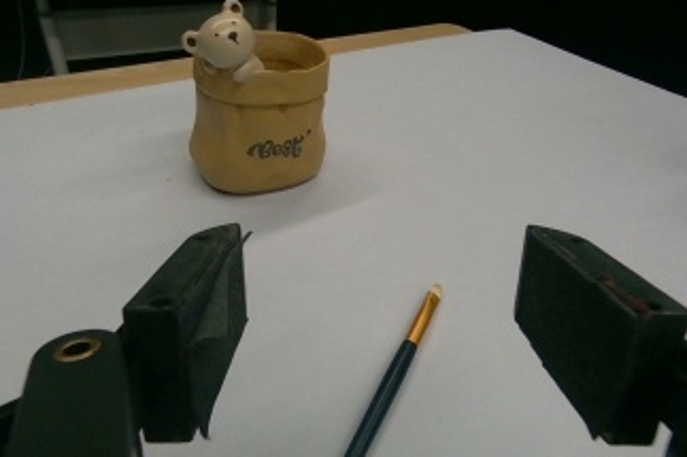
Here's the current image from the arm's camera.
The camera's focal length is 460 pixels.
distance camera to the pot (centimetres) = 25
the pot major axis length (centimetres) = 10
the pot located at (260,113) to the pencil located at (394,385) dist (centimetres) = 16
